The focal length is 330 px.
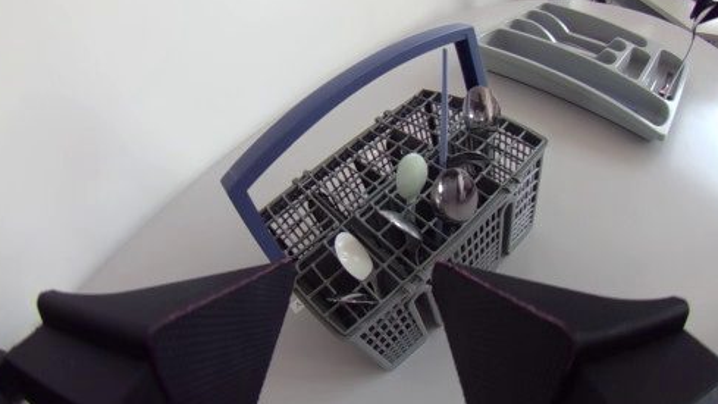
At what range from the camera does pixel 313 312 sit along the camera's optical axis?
20.6 centimetres

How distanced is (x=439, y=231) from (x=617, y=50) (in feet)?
1.740

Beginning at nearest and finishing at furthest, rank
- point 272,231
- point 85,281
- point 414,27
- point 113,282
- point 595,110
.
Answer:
point 272,231
point 595,110
point 113,282
point 85,281
point 414,27

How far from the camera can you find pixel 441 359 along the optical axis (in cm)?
26.7

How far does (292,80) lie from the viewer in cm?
63.5

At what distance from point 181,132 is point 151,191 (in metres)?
0.130

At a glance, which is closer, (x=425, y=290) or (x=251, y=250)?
(x=425, y=290)

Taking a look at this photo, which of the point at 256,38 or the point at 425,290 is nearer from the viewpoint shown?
the point at 425,290

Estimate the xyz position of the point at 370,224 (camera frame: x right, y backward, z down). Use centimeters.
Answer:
(0.8, -23.9, 1.6)

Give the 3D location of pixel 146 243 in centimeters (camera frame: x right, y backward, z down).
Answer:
(-39.0, -51.9, 8.0)

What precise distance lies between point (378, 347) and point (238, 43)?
1.803 ft

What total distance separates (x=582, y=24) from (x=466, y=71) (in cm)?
51.5

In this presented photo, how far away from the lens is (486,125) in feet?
0.843

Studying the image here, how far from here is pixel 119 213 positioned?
528 millimetres

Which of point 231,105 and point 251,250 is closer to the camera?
point 251,250

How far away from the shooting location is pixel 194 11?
44.9cm

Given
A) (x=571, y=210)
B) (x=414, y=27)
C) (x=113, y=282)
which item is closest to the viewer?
(x=571, y=210)

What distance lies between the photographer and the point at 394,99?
55.2 centimetres

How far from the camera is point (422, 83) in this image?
1.839ft

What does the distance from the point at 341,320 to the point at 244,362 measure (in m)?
0.132

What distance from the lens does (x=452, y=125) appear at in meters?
0.274

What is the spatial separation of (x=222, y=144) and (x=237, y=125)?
0.156 feet

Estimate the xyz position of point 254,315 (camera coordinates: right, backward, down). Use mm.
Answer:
(-27, -79, 29)
